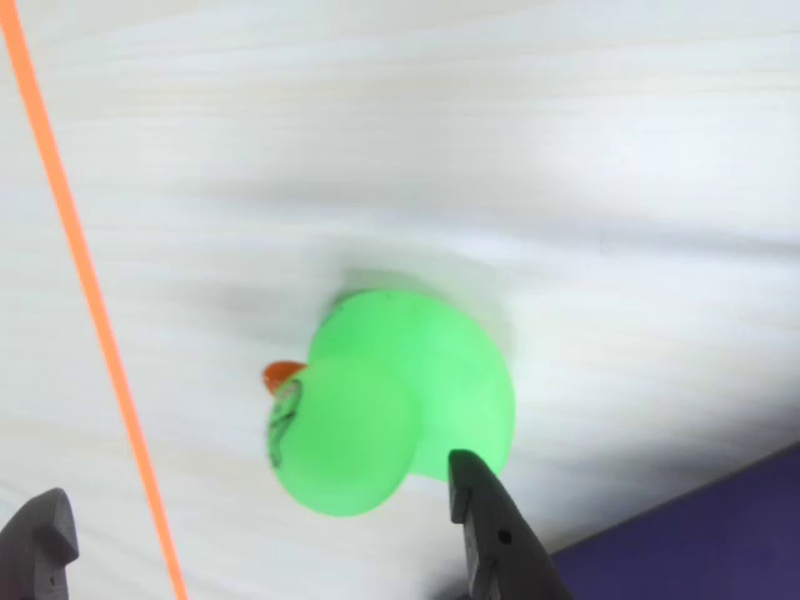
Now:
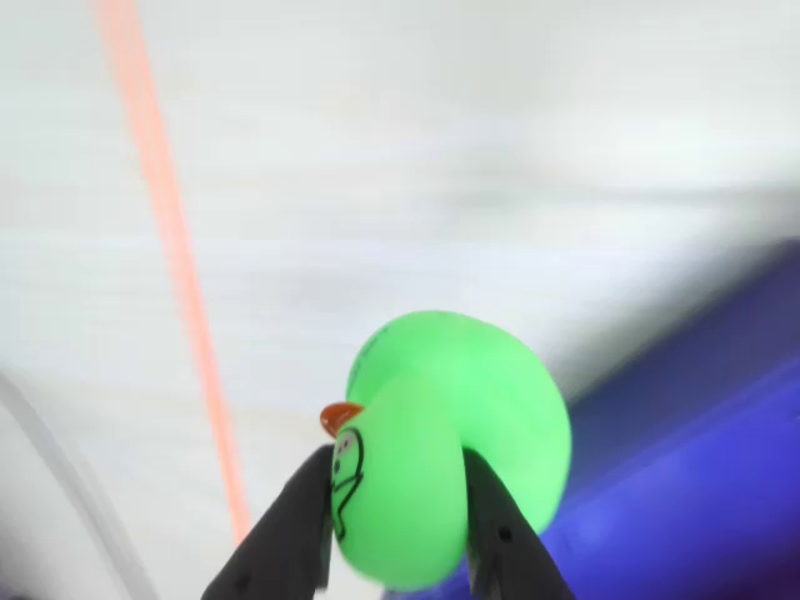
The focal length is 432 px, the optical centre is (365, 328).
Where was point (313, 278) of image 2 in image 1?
[311, 187]
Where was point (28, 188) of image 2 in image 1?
out of view
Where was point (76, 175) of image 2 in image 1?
out of view
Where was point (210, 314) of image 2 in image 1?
[145, 242]
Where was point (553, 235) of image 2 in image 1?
[734, 121]
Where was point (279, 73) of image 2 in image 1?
out of view
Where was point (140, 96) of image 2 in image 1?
out of view
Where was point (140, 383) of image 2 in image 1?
[45, 343]
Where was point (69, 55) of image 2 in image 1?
out of view
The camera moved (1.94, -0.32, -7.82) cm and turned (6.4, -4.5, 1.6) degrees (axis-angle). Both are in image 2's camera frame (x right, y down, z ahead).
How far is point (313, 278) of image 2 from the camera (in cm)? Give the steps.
Match in image 1: (311, 187)
Lens distortion: small
With the camera's turn undone = (311, 187) rotated by (-6.4, 4.5, -1.6) degrees = (343, 241)
Shift in y = 241 - 278 = -37 px
Pixels from centre = 241 - 328 = -87 px
Depth = (focal length * move down - pixels from centre * move ahead) / shift = (432 * (-0.32) - (-87) * (-7.82)) / (-37) = (-138.24 - 680.34) / (-37) = -818.58 / (-37) = 22.1 cm
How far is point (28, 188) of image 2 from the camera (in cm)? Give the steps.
Match in image 1: out of view, so can't triangulate
Depth by eye ≈ 25.8 cm
